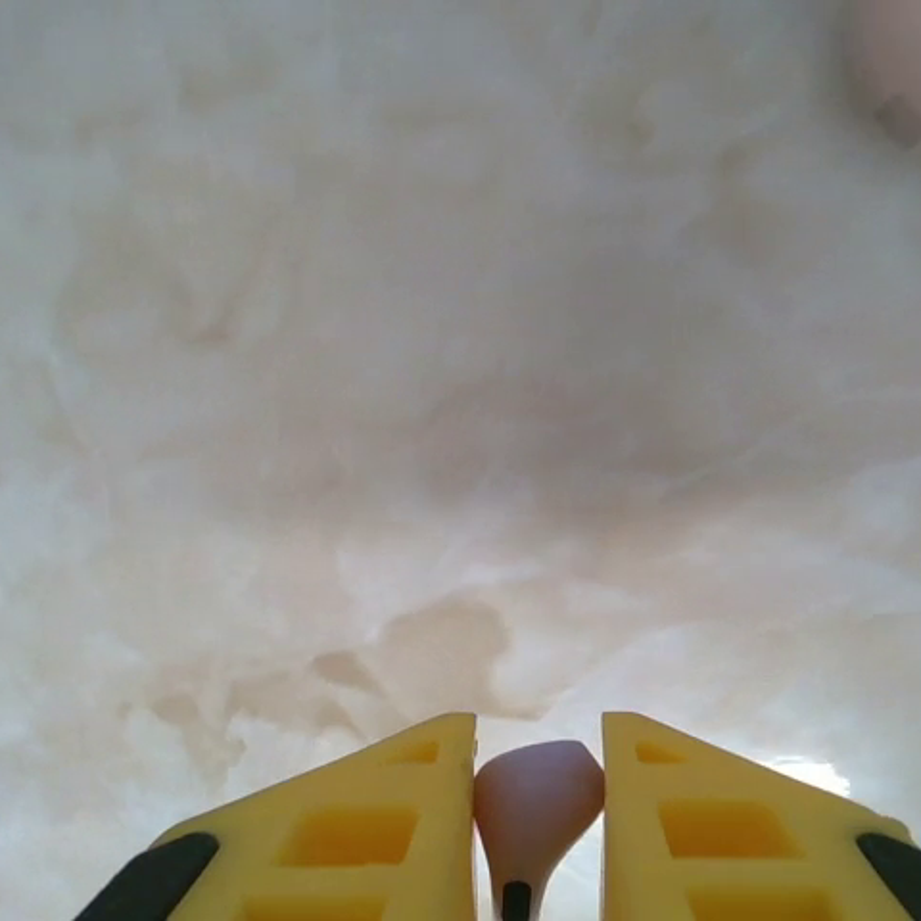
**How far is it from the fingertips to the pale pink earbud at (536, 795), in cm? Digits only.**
0.5

